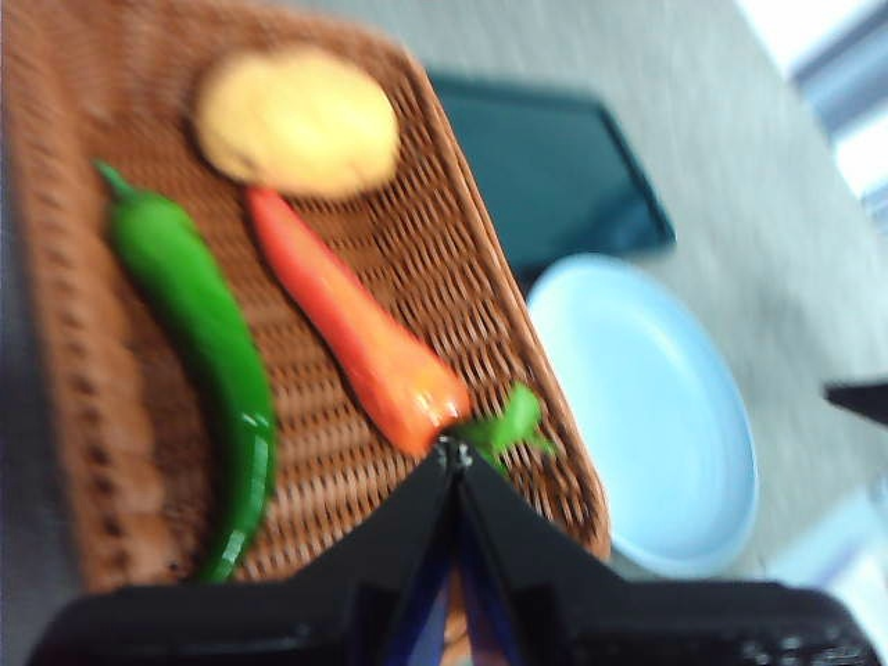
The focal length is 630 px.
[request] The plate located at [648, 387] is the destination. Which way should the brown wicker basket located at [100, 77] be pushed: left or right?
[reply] right
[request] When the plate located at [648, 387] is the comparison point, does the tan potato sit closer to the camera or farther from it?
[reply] closer
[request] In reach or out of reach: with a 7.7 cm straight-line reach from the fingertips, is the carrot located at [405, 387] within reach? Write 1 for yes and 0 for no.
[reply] 0
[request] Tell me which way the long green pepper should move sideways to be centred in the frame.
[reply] right
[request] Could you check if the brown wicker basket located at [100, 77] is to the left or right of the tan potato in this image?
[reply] left
